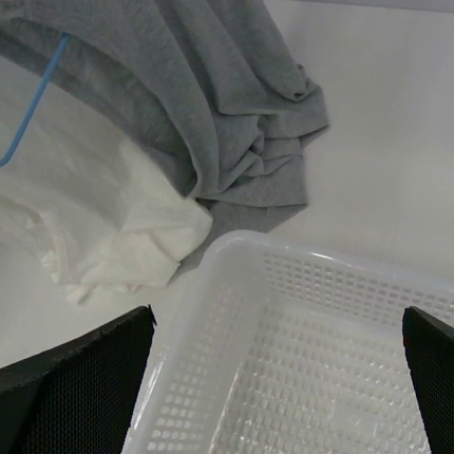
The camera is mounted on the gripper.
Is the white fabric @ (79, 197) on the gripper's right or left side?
left

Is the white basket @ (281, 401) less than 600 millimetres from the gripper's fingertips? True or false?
true

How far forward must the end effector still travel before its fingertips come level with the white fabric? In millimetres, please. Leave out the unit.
225

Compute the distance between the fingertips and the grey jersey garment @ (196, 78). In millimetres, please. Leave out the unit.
343

